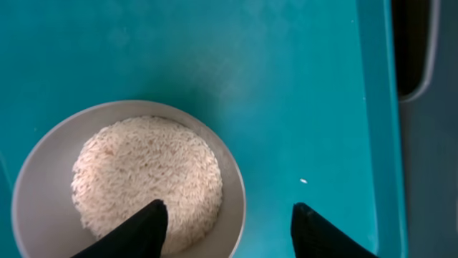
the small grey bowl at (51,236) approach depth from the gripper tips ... 12 mm
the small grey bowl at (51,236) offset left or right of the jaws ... left 91 mm
